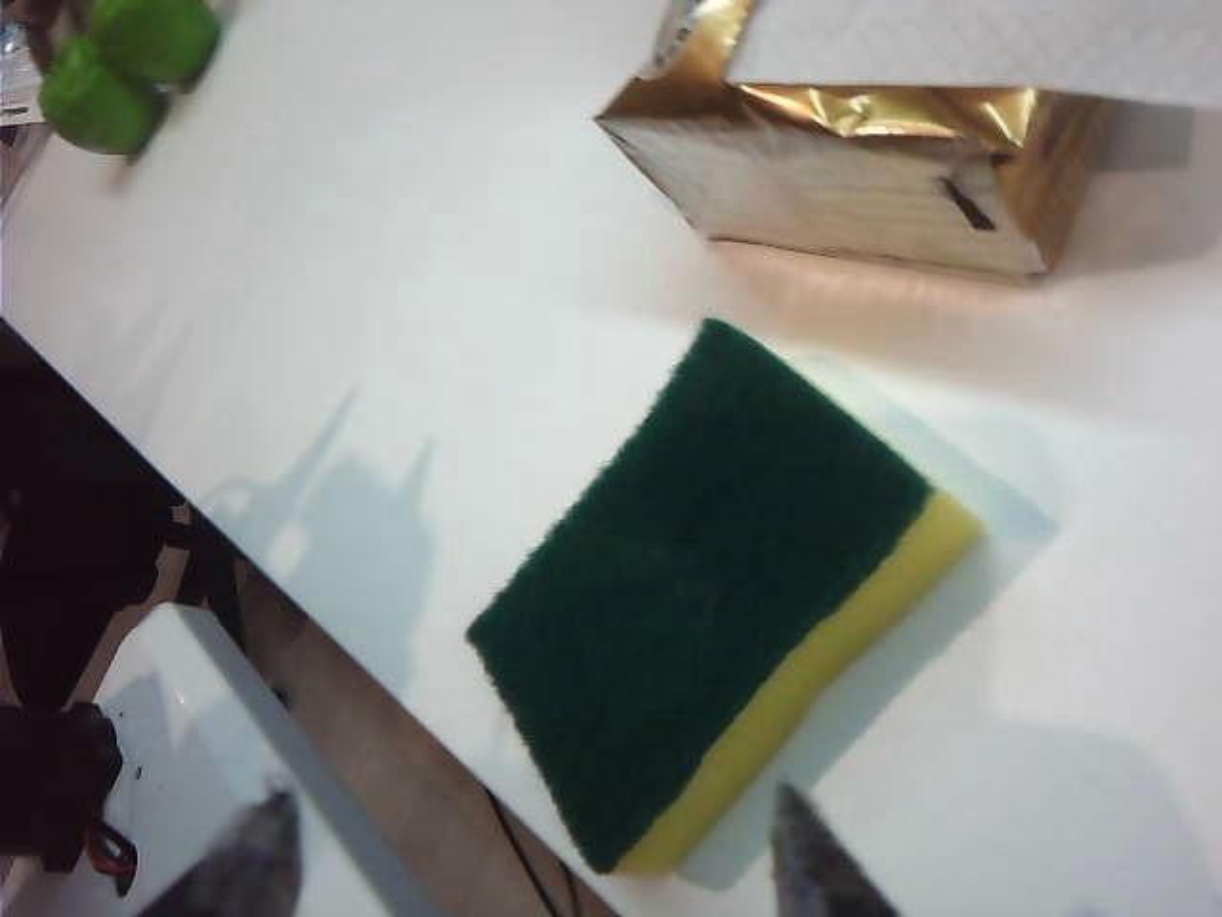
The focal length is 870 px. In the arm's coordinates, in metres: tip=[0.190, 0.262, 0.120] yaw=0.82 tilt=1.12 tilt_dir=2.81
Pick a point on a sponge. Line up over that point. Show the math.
Sponge: at (726, 595)
Going straight down, the gripper lands at: (915, 821)
Offset right in the image ≈ -0.022 m
Offset up in the image ≈ 0.041 m
Image right, in the arm's axes = (cos(yaw), sin(yaw)) = (cos(0.82), sin(0.82)) = (0.682, 0.731)
Image up, in the arm's axes = (-sin(yaw), cos(yaw)) = (-0.731, 0.682)
Move = offset right × image right + offset up × image up = -0.022 × (0.682, 0.731) + 0.041 × (-0.731, 0.682) = (-0.045, 0.012) m
New position = tip + move = (0.190, 0.262) + (-0.045, 0.012) = (0.145, 0.274) m
Distance to move = √((-0.045)² + 0.012²) = 0.047 m
Lined up to begin with (within 0.02 m)? 0.047 ≥ 0.02, so no
